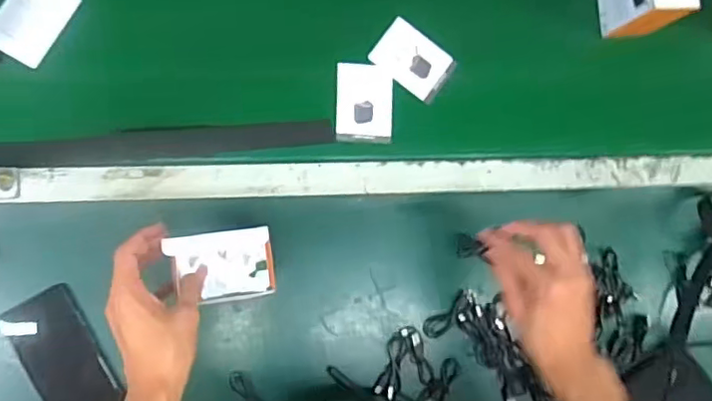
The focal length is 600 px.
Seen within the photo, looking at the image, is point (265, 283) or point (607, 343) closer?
point (265, 283)

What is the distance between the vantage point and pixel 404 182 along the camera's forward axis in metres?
0.75

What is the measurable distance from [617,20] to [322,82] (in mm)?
400

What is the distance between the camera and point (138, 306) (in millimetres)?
536

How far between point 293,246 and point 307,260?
0.078 feet

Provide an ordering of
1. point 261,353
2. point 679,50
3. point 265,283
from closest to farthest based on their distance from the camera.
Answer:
1. point 265,283
2. point 261,353
3. point 679,50

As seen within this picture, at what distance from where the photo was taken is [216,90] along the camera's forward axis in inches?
30.17

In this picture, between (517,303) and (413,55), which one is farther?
(413,55)

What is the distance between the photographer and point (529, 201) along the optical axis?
0.77 metres

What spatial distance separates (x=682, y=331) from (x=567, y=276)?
1.138 ft

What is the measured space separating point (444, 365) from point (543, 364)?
0.629 ft

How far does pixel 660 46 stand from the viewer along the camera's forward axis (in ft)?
2.95

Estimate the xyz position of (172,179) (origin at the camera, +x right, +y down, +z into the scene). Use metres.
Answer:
(-0.217, -0.026, 0.703)

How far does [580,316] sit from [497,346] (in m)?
0.21

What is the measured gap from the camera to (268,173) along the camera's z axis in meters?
0.72

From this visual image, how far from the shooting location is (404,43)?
768 millimetres

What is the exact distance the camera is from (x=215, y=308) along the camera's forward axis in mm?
700

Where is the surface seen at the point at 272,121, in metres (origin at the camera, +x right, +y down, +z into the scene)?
(-0.106, -0.101, 0.758)

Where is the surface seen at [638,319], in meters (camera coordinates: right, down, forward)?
(0.369, 0.155, 0.786)

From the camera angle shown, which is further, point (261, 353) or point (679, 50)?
point (679, 50)

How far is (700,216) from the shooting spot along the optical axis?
799 mm

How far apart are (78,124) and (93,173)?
77 millimetres

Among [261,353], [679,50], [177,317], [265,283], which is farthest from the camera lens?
[679,50]
